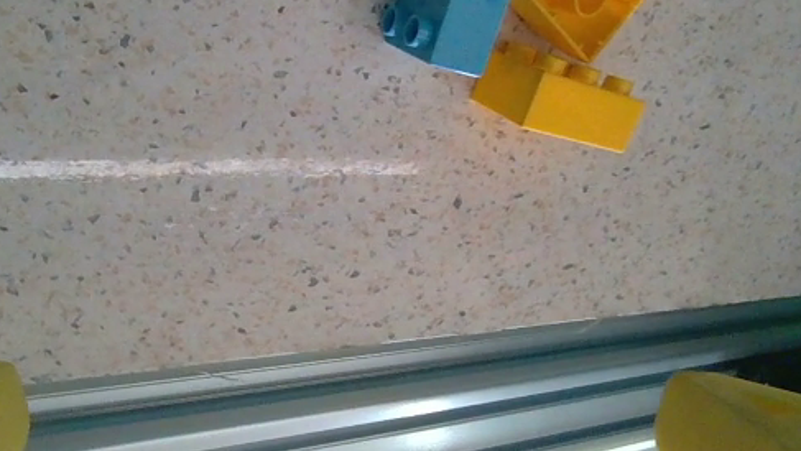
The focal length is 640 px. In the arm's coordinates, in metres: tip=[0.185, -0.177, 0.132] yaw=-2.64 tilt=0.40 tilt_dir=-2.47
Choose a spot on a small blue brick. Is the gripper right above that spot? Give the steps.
Small blue brick: at (449, 15)
Where the gripper would land: (187, 131)
Gap right in the image ≈ 0.070 m
Gap up in the image ≈ 0.036 m
Image right, in the arm's axes = (cos(yaw), sin(yaw)) = (cos(-2.64), sin(-2.64)) = (-0.877, -0.481)
Image up, in the arm's axes = (-sin(yaw), cos(yaw)) = (0.481, -0.877)
Move = gap right * image right + gap up * image up = 0.070 * (-0.877, -0.481) + 0.036 * (0.481, -0.877) = (-0.044, -0.065) m
Goal = tip + move = (0.185, -0.177) + (-0.044, -0.065) = (0.141, -0.242) m
Length of the move = sqrt((-0.044)^2 + (-0.065)^2) = 0.078 m
Lined up (within 0.02 m)? 0.078 >= 0.02, so no
